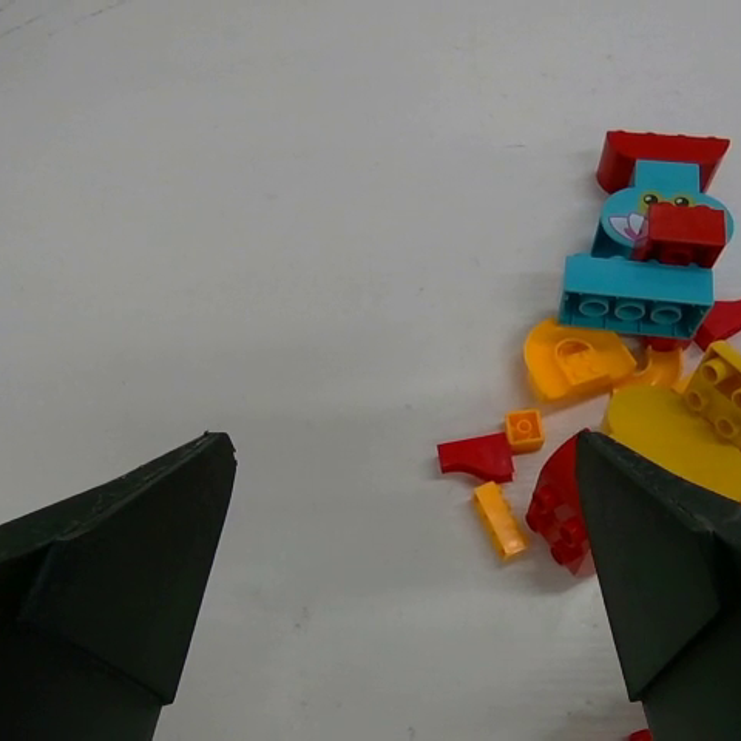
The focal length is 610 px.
Is a left pan the correct fix for the teal brick at (635, 295) being off-centre?
(A) no
(B) yes

A

If the yellow brick at (734, 394) were moved halfway toward the orange bar at (499, 517), would it then be left of the orange bar at (499, 517) in the camera's view?
(A) no
(B) yes

A

Pulling the yellow brick at (734, 394) to centre it in the picture: is the trailing edge its right or left side?
(A) right
(B) left

A

To bring the teal brick at (635, 295) horizontally closer to the orange bar at (499, 517), is moving it leftward in the image the wrong way?
(A) no
(B) yes

A

